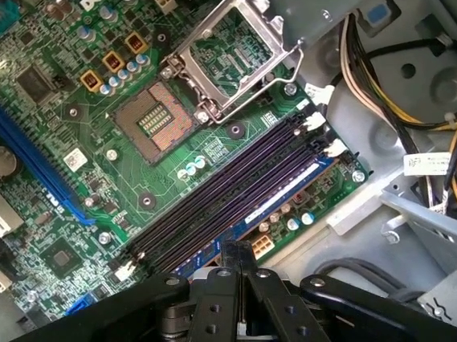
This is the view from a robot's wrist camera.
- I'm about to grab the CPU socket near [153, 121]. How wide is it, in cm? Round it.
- 4 centimeters
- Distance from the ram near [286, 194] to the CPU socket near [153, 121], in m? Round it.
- 0.09 meters
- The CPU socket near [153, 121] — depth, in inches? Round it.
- 8 inches
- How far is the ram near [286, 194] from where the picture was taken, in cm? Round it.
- 18 centimeters
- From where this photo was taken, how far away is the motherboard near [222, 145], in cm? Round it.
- 21 centimeters
